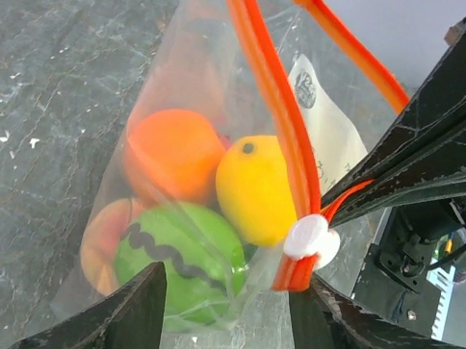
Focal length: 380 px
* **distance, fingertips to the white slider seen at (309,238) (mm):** 48
